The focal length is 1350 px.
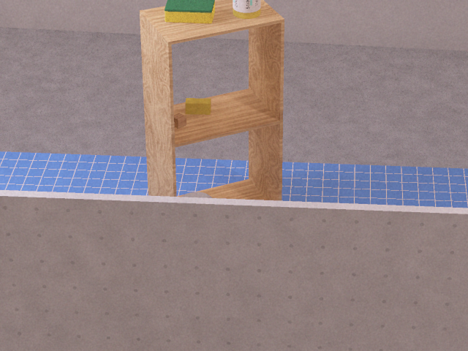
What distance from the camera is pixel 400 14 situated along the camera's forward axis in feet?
17.79

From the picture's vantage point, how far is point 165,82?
9.567ft

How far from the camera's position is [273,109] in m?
3.08

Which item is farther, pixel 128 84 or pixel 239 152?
pixel 128 84

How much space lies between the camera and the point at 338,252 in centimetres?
249.4

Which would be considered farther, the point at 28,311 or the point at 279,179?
the point at 279,179

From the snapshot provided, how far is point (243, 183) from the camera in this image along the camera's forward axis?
10.872 ft

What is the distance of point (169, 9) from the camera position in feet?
9.53

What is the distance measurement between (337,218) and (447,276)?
240 mm

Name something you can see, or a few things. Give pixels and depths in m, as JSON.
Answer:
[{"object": "sponge", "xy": [189, 11], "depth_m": 2.903}]

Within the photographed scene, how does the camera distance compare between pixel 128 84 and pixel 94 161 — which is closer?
pixel 94 161

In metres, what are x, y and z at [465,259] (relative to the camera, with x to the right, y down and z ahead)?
(0.426, 0.154, 2.478)

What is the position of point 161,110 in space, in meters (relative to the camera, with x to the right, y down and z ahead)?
(-0.159, -0.145, 2.983)

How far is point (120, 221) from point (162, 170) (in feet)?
1.93

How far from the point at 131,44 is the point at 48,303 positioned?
302.9 centimetres

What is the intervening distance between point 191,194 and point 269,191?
187mm

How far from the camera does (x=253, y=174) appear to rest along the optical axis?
3295 millimetres

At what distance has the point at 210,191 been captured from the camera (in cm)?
328.3
